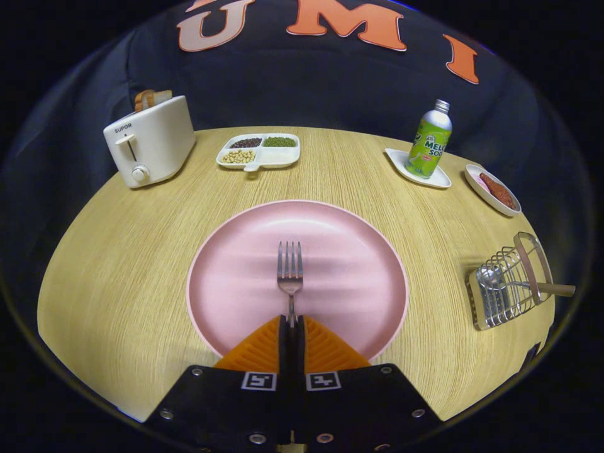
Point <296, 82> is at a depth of 17.5 in.
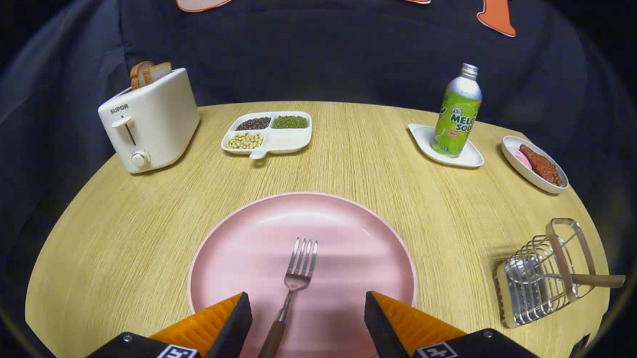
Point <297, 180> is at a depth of 12.2 in.
